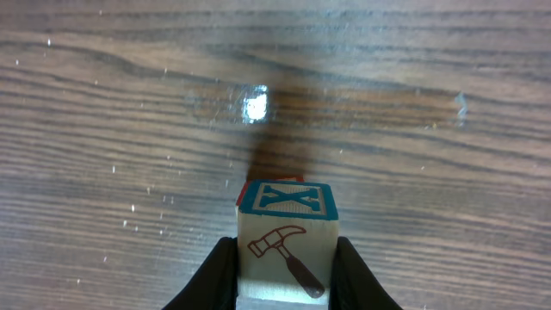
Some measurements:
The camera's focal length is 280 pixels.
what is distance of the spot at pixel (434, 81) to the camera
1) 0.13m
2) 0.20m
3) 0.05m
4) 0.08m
1) 0.13m
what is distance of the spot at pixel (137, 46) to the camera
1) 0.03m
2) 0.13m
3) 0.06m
2) 0.13m
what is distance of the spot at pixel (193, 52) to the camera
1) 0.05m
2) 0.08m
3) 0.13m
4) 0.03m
3) 0.13m
